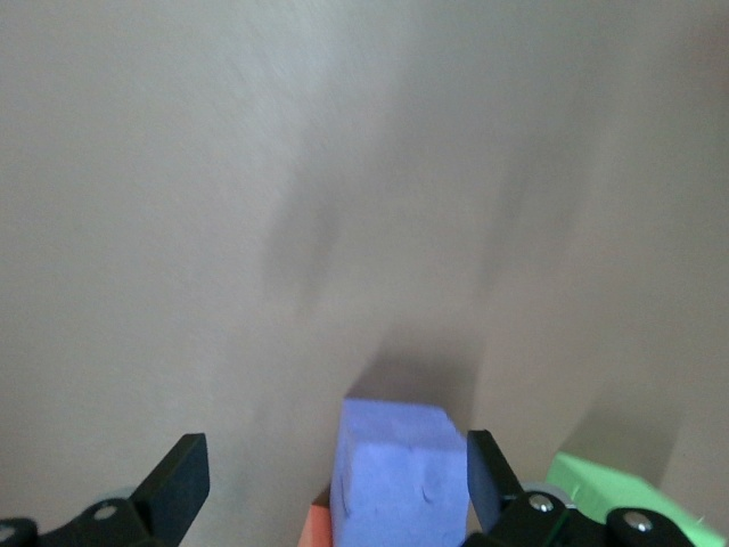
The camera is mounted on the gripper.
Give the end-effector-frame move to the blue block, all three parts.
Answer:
2.5 centimetres to the right / 3.4 centimetres down / 2.7 centimetres forward
